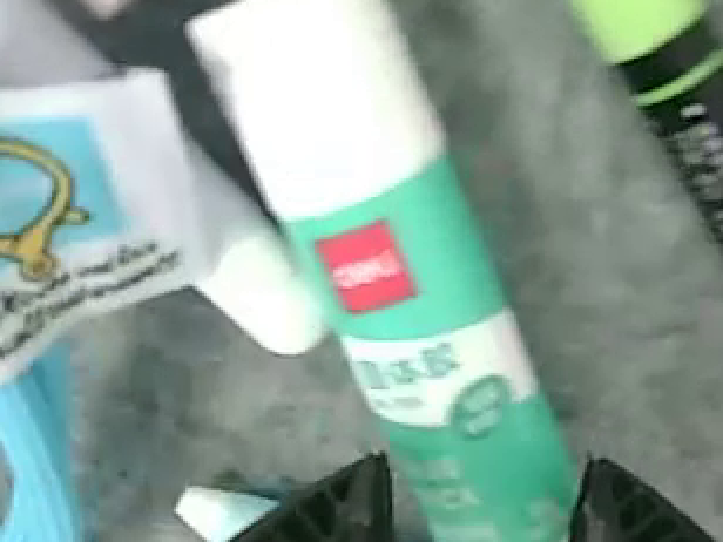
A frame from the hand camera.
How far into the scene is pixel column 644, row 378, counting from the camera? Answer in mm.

Pixel column 644, row 378 sits about 135 mm away.

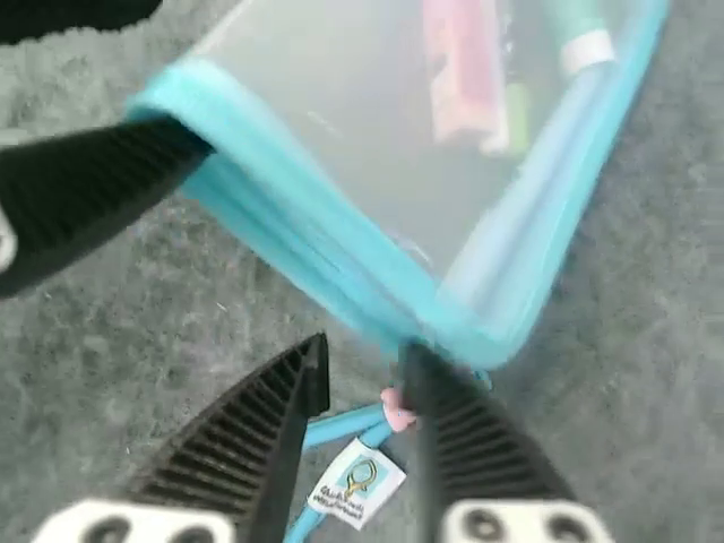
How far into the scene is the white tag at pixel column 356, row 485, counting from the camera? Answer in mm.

The white tag at pixel column 356, row 485 sits about 200 mm away.

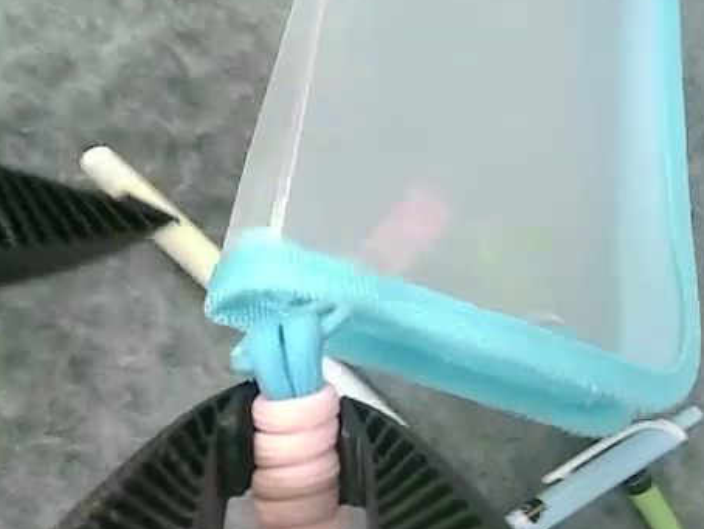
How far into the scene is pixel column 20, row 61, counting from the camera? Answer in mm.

Pixel column 20, row 61 sits about 240 mm away.

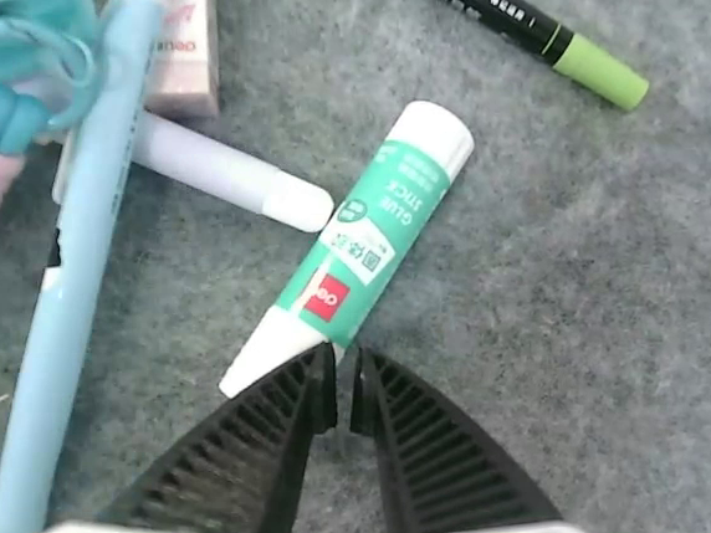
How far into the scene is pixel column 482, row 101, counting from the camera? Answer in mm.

Pixel column 482, row 101 sits about 152 mm away.

